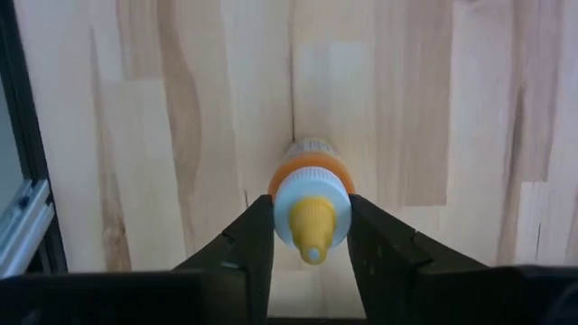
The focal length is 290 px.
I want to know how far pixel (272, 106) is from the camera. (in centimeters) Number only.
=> 18.5
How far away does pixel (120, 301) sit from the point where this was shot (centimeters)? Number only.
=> 3.6
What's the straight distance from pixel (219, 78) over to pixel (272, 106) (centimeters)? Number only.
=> 3.7
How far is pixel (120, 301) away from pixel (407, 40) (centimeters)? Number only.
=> 18.4
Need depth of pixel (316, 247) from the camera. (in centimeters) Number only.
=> 8.2
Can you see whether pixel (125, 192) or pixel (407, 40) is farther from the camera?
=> pixel (125, 192)
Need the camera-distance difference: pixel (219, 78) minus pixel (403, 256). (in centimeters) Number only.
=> 11.8
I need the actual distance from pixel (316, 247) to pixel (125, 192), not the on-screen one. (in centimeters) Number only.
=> 17.4
